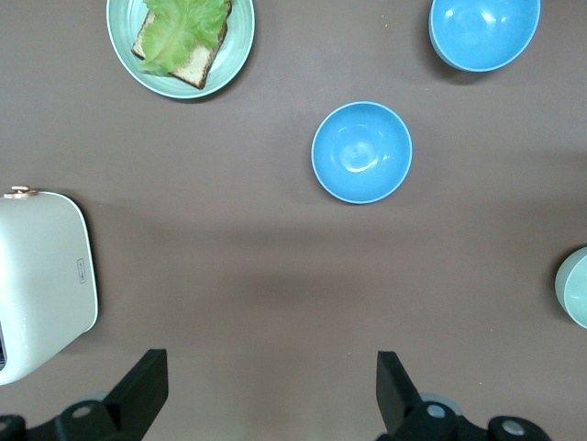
What's the length of the vector from the surface at 280,402 to the surface at 43,392? Reply in plain English.
=> The surface at 280,402 and the surface at 43,392 sit about 414 mm from each other.
Which one's further back, the surface at 568,17 or the surface at 473,376? Reply in plain English.
=> Between the surface at 568,17 and the surface at 473,376, the one lying at greater depth is the surface at 473,376.
What is the distance between the camera and the surface at 43,392? Reply in plain English.
=> The estimated depth of the surface at 43,392 from the camera is 616 mm.
